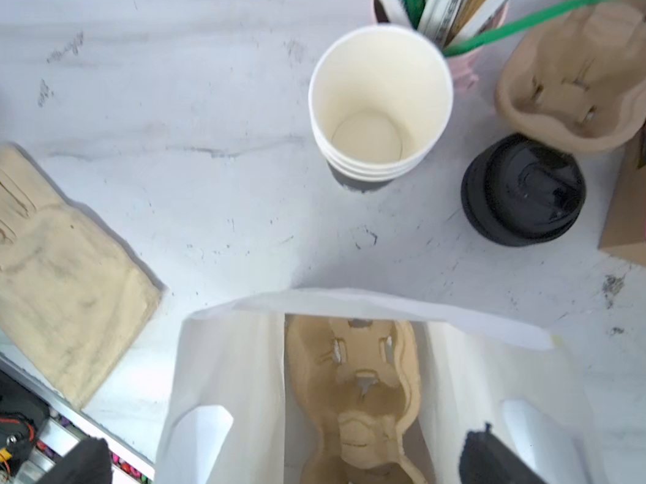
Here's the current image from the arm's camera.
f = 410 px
the spot at pixel (514, 277) z distance from camera: 389 mm
range to the brown two-cup carrier near (363, 437): 345 mm
distant one of the spot at pixel (59, 86), the spot at pixel (381, 460): the spot at pixel (59, 86)
